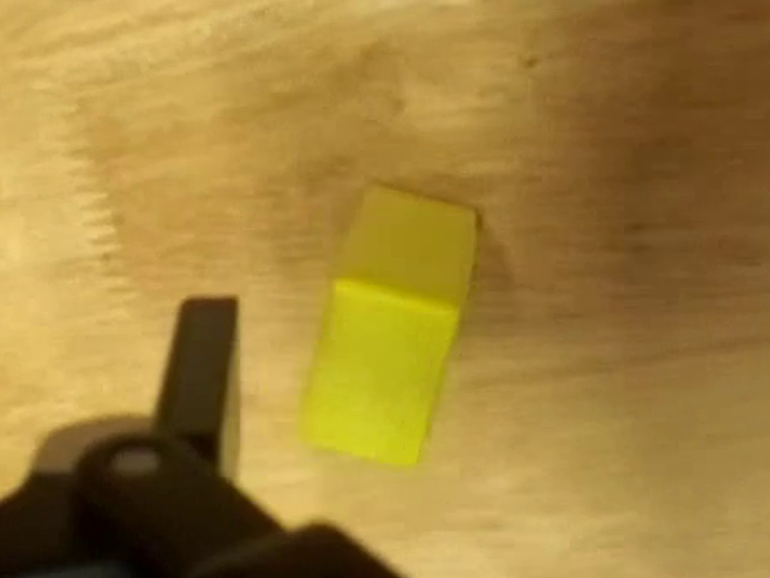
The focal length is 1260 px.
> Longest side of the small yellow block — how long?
Around 4.2 cm
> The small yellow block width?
Around 1.9 cm
